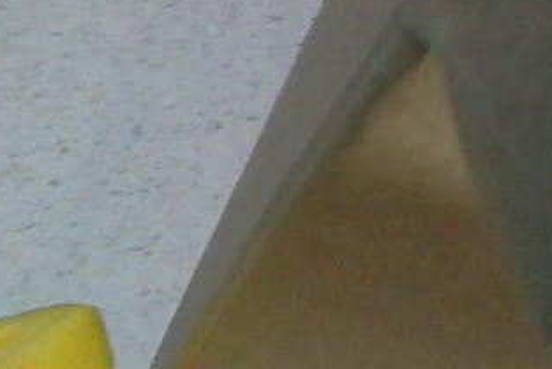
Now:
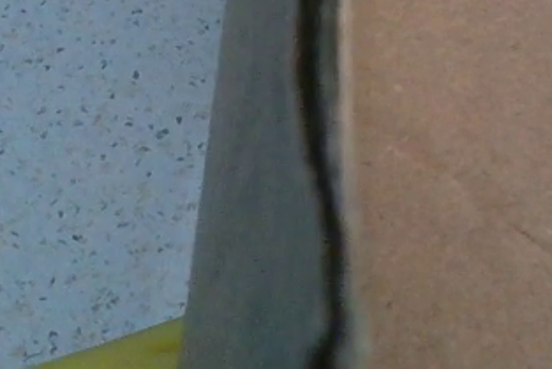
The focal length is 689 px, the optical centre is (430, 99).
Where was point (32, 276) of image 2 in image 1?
out of view
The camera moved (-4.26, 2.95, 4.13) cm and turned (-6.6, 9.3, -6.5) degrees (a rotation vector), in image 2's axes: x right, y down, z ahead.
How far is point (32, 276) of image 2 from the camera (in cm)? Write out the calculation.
Match in image 1: out of view, so can't triangulate
Estimated depth ≈ 21.4 cm
